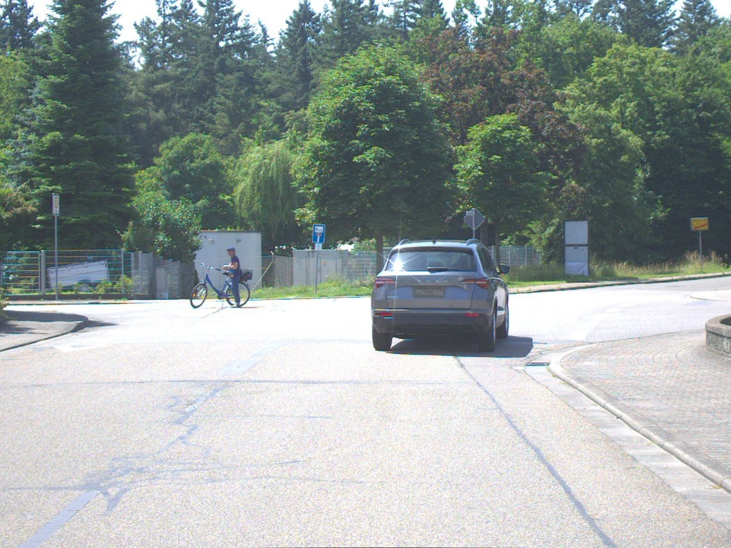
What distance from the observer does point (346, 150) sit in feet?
198

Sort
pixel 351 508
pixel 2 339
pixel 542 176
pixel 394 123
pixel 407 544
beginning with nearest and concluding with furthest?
pixel 407 544, pixel 351 508, pixel 2 339, pixel 394 123, pixel 542 176

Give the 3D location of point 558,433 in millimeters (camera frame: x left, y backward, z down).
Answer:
(-1589, -12922, 1311)

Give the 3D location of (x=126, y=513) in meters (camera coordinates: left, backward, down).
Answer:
(1.36, -8.95, 1.36)

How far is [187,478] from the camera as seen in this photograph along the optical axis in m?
10.6

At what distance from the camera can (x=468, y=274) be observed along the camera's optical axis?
2163 centimetres

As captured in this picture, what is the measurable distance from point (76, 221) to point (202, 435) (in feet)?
145

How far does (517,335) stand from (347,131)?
37.2m

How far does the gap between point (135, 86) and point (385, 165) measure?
990 cm

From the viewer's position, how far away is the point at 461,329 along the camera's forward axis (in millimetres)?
21708

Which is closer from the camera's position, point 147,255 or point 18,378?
point 18,378

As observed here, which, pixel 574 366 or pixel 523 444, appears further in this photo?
pixel 574 366

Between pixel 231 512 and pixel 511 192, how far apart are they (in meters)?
56.9

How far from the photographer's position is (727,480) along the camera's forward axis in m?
10.1

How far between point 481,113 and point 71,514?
6226 centimetres

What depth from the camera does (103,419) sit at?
13971mm

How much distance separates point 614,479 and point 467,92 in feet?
202

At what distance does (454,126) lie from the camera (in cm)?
6082

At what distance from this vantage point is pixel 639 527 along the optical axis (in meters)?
8.64

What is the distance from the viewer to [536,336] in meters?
25.2

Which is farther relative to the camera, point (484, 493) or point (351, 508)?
point (484, 493)

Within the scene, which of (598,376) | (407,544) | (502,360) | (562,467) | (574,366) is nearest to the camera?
(407,544)

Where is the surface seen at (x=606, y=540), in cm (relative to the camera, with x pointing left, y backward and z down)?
(-127, -821, 139)
